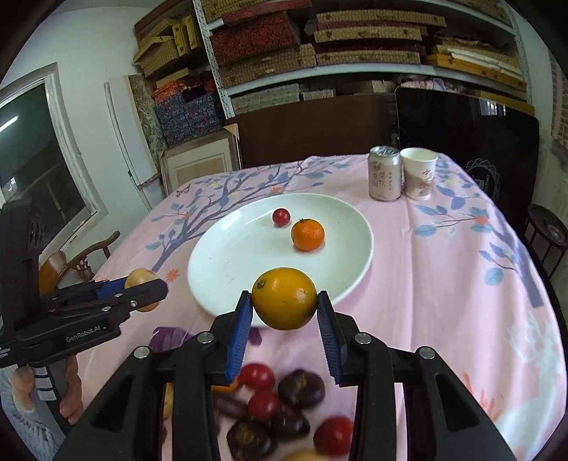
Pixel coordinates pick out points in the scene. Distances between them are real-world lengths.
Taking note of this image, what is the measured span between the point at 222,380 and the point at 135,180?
158.0cm

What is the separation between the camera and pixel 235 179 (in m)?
0.592

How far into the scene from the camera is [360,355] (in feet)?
0.225

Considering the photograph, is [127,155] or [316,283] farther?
[127,155]

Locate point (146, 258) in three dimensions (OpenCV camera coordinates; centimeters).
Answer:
(-29.3, 3.5, 39.5)

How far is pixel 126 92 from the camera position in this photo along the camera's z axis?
91.0 cm

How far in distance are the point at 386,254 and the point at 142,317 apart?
1.236 ft

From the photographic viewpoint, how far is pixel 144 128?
3.791ft

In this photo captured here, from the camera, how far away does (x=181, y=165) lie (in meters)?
1.278

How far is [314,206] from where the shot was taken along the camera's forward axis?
36.7 cm

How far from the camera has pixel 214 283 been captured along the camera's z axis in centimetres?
28.7

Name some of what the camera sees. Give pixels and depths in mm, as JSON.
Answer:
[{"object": "paper cup", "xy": [419, 173], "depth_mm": 312}, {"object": "drink can", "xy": [384, 173], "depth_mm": 337}, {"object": "yellow-orange round fruit", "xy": [284, 298], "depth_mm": 116}]

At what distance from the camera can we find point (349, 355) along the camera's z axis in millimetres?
70

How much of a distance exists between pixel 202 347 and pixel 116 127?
157.7 cm

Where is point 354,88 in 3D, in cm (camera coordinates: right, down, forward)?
(37.2, -82.2, 91.9)

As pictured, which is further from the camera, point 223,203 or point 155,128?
point 155,128

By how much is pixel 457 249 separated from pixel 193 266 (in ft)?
1.228
